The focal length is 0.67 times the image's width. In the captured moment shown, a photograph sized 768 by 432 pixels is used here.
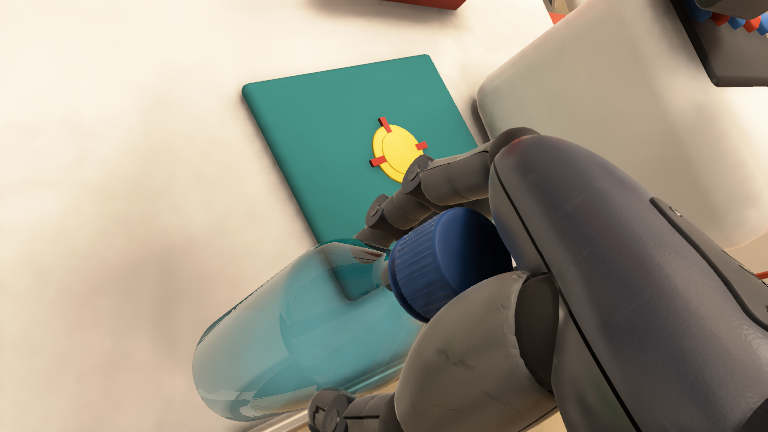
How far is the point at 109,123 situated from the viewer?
32.4 cm

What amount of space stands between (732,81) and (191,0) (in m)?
0.43

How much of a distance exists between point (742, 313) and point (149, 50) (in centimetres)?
37.6

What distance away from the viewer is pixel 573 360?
0.08 metres

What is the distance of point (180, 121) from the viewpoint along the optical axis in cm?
35.2

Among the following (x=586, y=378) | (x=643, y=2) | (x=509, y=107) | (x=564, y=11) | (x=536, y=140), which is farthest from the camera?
(x=564, y=11)

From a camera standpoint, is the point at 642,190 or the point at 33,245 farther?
the point at 33,245

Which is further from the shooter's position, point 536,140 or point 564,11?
point 564,11

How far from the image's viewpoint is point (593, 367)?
0.262 ft

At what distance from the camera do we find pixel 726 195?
0.38m

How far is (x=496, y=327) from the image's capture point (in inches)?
3.79

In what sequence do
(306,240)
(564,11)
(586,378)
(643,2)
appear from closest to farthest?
(586,378) < (306,240) < (643,2) < (564,11)

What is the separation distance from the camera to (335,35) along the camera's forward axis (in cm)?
47.0

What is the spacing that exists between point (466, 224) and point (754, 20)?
52.9 cm

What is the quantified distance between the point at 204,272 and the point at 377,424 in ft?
0.74

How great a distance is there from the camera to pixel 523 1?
70.7 cm

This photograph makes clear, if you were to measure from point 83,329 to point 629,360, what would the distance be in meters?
0.28

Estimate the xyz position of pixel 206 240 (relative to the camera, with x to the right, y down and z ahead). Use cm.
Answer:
(-11.4, 1.6, 33.4)

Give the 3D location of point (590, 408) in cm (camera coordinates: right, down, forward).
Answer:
(3.1, 2.9, 7.9)

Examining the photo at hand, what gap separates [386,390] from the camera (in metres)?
1.28

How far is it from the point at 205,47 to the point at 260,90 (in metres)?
0.05

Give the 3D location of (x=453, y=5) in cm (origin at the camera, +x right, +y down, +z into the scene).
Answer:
(7.9, -23.8, 58.5)

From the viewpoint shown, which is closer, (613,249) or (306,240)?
(613,249)
